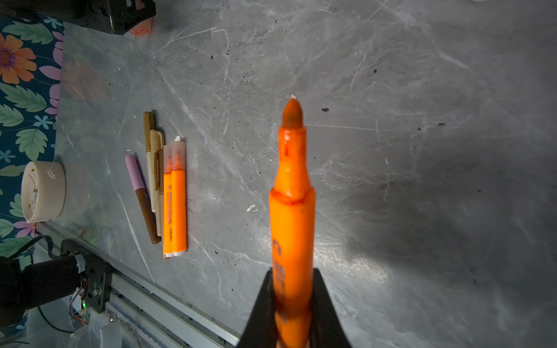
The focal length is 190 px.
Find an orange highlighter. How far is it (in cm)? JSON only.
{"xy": [294, 285], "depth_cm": 6.3}
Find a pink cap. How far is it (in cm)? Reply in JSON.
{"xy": [134, 172], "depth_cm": 29.2}
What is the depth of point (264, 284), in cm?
7.2
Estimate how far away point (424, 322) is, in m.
0.134
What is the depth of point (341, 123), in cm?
16.5
